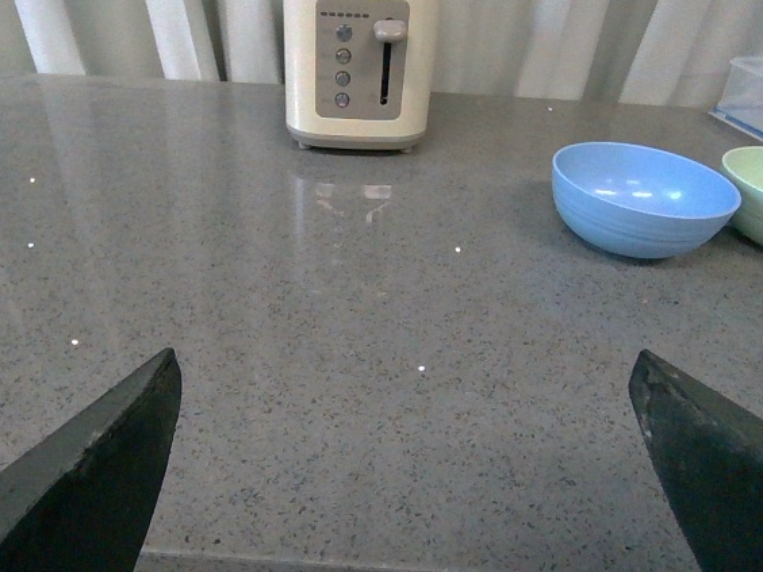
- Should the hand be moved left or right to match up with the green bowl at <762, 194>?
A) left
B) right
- B)
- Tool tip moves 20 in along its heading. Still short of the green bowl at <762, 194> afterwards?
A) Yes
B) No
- B)
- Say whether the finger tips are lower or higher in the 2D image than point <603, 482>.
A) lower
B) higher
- B)
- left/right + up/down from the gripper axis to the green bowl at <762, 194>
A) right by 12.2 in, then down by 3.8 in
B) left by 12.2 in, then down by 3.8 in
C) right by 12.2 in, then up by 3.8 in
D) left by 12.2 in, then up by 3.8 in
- A)
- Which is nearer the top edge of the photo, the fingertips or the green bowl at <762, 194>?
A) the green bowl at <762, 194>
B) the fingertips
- A)
